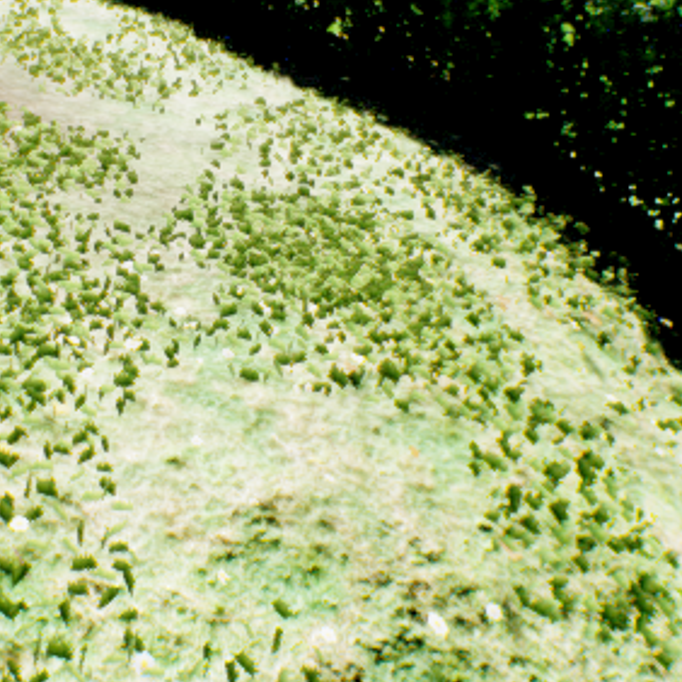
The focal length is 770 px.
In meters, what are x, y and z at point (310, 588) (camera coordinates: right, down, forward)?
(-0.17, 1.04, 3.66)

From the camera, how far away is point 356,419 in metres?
4.61

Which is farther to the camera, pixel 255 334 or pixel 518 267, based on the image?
pixel 518 267

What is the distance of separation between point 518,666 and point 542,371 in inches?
92.0

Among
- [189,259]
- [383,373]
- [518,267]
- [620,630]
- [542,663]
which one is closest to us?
[542,663]

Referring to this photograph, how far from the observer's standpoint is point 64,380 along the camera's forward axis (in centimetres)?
391

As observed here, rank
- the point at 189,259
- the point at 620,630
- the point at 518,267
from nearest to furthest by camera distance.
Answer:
the point at 620,630 < the point at 189,259 < the point at 518,267

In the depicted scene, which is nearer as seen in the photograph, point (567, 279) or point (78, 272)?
point (78, 272)

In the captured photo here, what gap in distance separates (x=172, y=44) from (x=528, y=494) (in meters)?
7.47

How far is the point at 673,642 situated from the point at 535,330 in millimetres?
2277

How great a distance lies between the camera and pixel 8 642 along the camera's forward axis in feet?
9.43

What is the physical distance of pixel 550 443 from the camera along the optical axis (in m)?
5.34

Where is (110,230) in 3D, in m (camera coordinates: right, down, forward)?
(-1.62, -0.77, 5.20)

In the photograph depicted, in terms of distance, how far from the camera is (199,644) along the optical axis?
10.6 ft

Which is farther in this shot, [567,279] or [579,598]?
[567,279]

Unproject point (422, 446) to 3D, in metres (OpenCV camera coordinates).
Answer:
(0.41, 0.54, 4.68)

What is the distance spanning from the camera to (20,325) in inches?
162

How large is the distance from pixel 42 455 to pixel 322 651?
146cm

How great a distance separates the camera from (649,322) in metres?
7.81

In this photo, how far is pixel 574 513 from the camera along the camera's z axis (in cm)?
496

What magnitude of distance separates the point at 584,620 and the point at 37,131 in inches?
206

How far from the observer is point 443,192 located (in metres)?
7.32

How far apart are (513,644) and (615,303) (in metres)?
4.17
